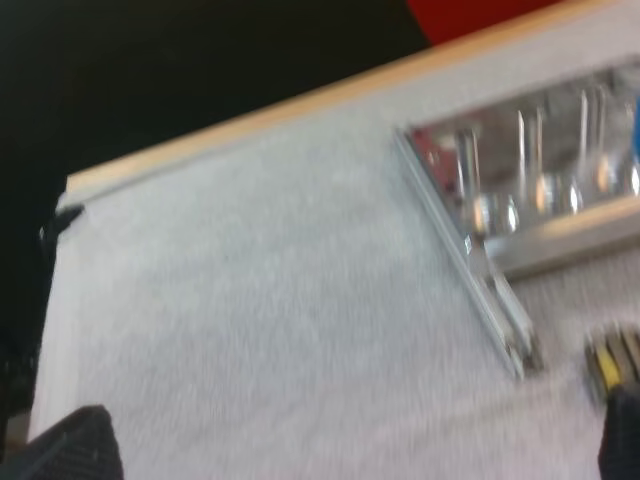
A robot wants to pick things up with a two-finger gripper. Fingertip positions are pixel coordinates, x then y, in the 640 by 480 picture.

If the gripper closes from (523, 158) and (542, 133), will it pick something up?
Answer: Yes

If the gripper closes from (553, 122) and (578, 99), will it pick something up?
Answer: No

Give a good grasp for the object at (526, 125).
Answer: [[505, 148], [554, 143]]

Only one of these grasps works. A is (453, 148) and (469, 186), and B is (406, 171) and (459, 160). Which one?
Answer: A

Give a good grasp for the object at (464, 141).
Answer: [[432, 172], [504, 154]]

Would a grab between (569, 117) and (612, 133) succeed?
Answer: Yes

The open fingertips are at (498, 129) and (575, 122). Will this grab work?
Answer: No

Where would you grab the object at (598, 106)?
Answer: [[550, 127], [632, 121]]

